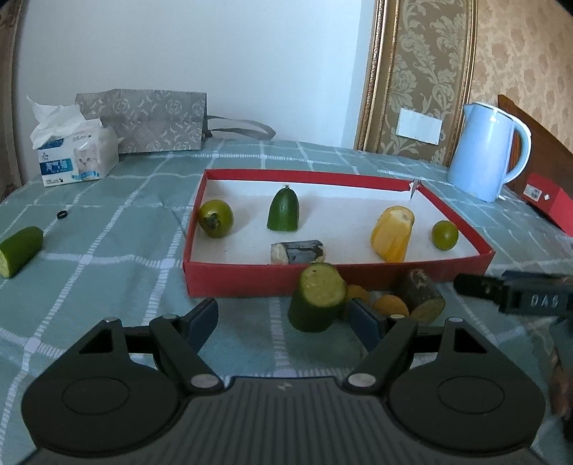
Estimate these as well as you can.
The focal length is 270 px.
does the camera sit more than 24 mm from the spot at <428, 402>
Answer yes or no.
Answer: yes
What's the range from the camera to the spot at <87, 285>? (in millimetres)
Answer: 178
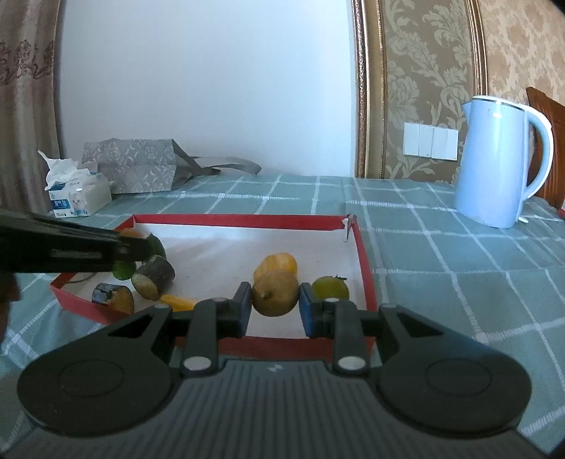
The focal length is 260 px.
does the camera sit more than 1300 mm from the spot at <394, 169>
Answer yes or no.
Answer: no
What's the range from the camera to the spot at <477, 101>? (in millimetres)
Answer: 334
